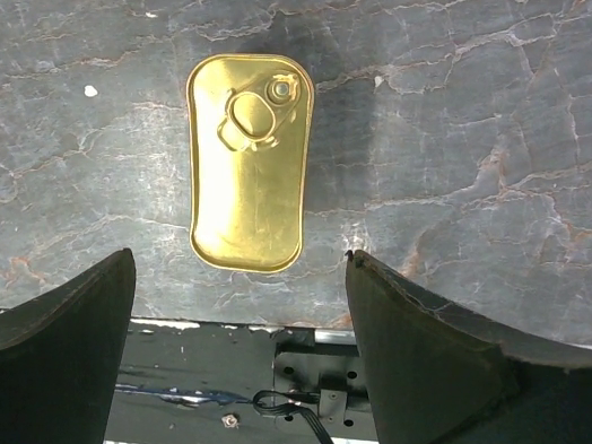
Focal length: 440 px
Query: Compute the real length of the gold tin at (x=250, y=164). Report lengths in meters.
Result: 0.101m
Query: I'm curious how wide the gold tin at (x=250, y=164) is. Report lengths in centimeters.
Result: 5.2cm
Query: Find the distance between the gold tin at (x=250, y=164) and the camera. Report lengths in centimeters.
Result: 20.1cm
